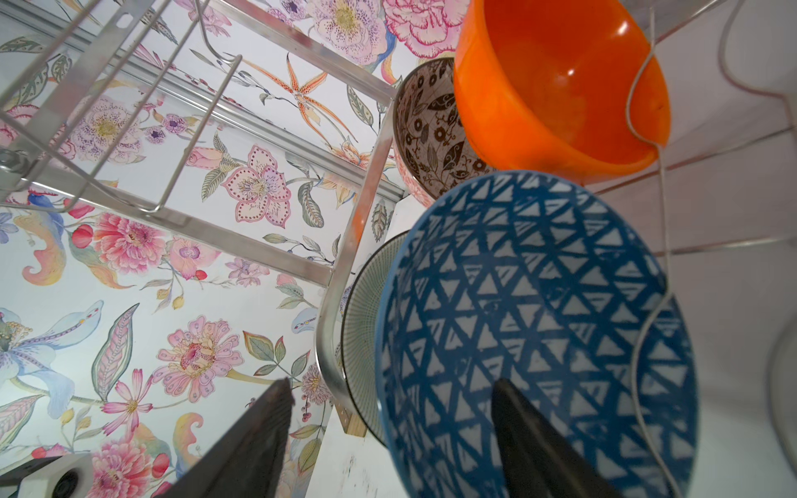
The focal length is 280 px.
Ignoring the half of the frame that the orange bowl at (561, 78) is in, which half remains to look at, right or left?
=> left
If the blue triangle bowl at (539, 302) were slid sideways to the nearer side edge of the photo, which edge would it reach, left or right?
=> right
